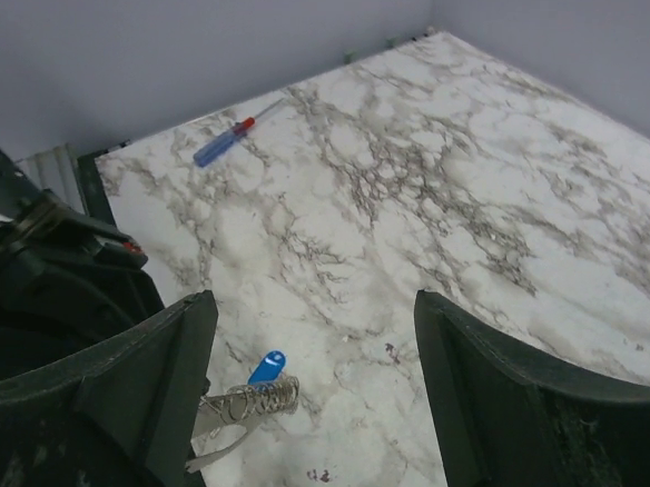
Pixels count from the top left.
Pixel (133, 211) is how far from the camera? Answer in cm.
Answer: 60.6 centimetres.
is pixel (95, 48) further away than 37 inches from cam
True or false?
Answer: False.
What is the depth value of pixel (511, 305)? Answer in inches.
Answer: 18.2 inches.
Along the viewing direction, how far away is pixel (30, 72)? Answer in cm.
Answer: 62.7 centimetres.
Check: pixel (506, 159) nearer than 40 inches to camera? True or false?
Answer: True.
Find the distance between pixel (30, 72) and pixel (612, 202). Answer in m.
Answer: 0.818 metres.
